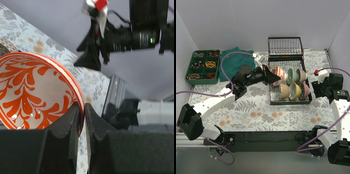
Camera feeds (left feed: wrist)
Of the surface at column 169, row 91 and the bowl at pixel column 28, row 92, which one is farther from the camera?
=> My answer is the surface at column 169, row 91.
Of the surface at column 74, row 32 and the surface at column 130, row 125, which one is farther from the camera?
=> My answer is the surface at column 74, row 32.
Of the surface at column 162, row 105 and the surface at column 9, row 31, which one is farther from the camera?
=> My answer is the surface at column 9, row 31.
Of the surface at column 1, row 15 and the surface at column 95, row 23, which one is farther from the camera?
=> My answer is the surface at column 1, row 15.
